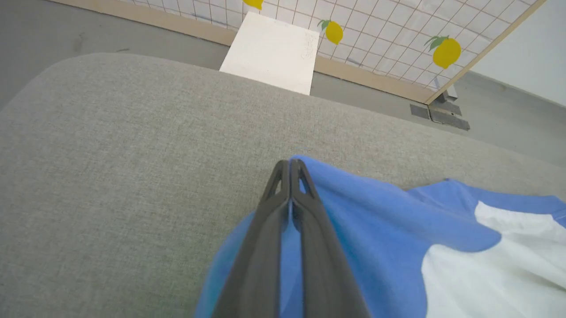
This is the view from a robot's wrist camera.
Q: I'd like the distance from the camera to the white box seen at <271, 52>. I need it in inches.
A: 22.5 inches
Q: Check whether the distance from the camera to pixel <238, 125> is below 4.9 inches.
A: no
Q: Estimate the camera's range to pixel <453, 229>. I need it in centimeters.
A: 17.5 centimeters
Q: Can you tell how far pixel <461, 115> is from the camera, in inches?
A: 32.4 inches
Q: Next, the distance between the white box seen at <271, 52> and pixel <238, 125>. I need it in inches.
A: 17.3 inches
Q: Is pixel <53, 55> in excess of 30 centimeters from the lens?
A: yes
